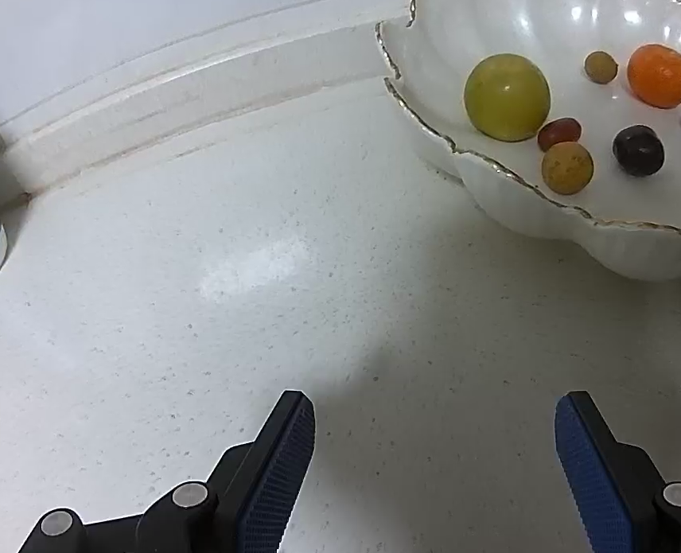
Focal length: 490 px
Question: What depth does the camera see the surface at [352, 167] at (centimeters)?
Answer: 27.2 centimeters

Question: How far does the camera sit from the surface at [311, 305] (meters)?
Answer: 0.220 meters

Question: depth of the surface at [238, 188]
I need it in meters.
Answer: 0.279 meters

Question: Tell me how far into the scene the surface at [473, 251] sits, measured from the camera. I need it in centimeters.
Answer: 22.1 centimeters

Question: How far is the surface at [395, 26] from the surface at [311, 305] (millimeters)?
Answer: 152 millimeters

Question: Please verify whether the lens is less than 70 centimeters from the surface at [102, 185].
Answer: yep

